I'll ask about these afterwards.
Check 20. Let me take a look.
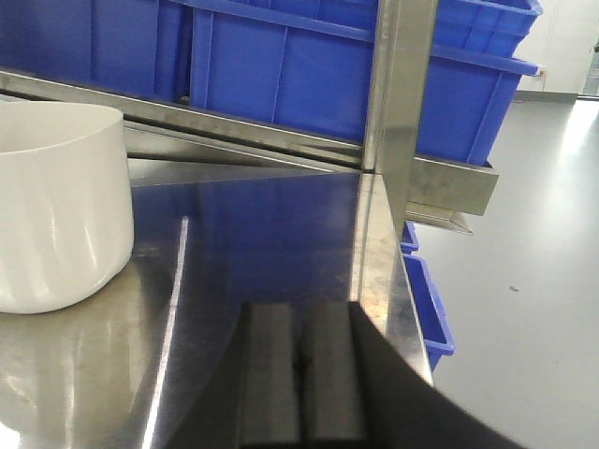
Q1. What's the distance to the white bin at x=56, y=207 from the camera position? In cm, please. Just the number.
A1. 29.1

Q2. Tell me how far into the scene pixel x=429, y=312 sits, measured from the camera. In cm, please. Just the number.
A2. 118.7

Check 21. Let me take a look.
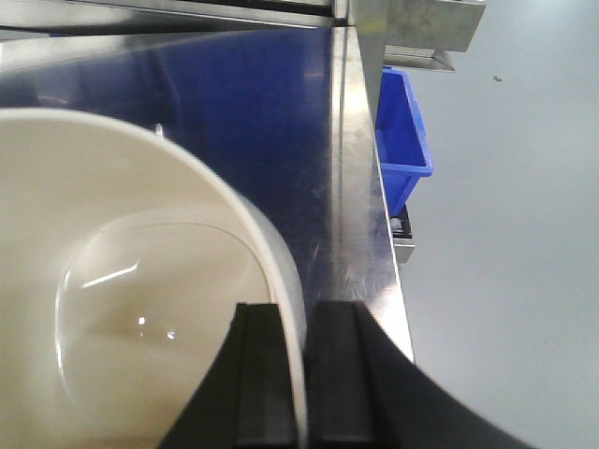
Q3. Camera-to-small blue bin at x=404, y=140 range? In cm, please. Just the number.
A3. 117.7

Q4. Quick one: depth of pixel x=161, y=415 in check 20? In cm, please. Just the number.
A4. 24.6

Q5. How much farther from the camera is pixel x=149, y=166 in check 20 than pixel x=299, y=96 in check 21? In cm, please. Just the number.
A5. 14.2

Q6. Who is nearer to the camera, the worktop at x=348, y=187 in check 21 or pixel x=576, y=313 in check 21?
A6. worktop at x=348, y=187 in check 21

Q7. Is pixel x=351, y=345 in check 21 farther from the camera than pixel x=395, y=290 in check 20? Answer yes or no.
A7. no

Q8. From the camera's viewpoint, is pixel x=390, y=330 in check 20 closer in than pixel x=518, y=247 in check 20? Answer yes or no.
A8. yes

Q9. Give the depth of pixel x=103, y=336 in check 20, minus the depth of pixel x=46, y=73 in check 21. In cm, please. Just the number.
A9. -19.4

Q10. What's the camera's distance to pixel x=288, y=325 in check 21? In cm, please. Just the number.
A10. 9.5

